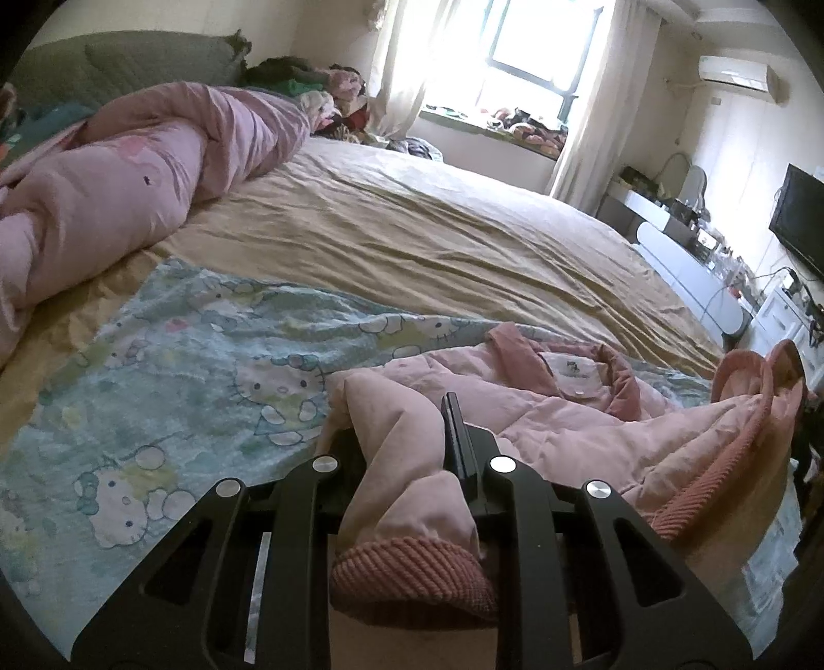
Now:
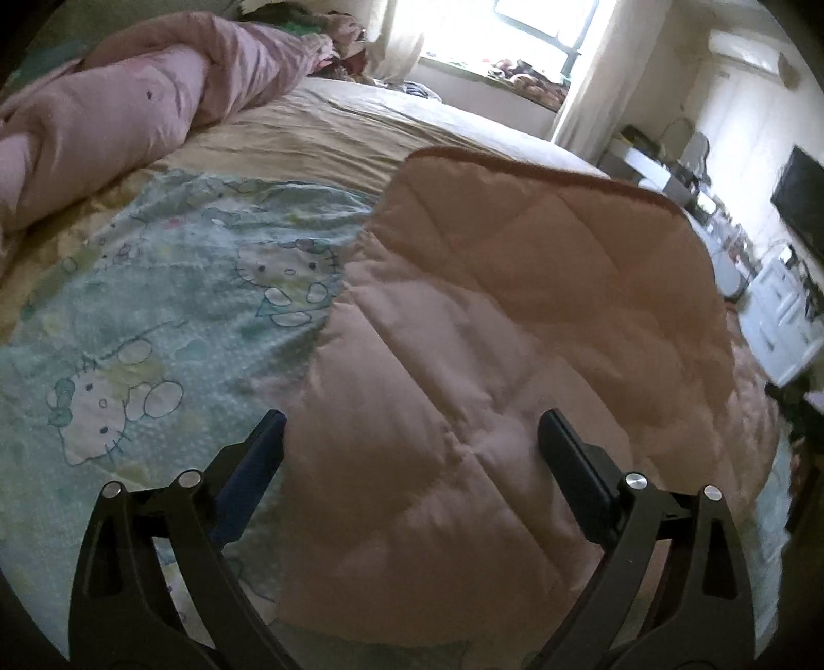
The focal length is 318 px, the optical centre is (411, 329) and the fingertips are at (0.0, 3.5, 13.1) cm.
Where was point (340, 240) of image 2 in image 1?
[328, 357]
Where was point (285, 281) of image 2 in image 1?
[279, 399]
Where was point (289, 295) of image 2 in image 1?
[283, 413]
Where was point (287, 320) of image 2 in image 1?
[282, 439]
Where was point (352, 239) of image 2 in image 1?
[339, 355]
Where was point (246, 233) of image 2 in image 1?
[243, 342]
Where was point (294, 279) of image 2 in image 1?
[287, 397]
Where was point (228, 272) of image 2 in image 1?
[227, 388]
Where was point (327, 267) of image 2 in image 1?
[317, 384]
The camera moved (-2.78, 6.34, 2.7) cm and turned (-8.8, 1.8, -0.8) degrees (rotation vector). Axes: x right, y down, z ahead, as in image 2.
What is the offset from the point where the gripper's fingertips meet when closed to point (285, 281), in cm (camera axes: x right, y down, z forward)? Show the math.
Match in image 1: (279, 399)
Lens distortion: too large to triangulate
Depth ≈ 25.7 cm
Right of the camera ≈ -10.9 cm
Down from the camera ≈ -4.1 cm
From the fingertips = (right, down, depth) - fingertips = (-10.9, -4.1, 25.7) - (0.0, 3.5, 13.1) = (-10.9, -7.6, 12.6) cm
Between the fingers? no
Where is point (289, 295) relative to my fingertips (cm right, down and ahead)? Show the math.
Match in image 1: (283, 413)
Lens distortion: too large to triangulate
Depth ≈ 24.9 cm
Right of the camera ≈ -10.1 cm
Down from the camera ≈ -2.8 cm
From the fingertips = (right, down, depth) - fingertips = (-10.1, -2.8, 24.9) - (0.0, 3.5, 13.1) = (-10.1, -6.3, 11.8) cm
Between the fingers? no
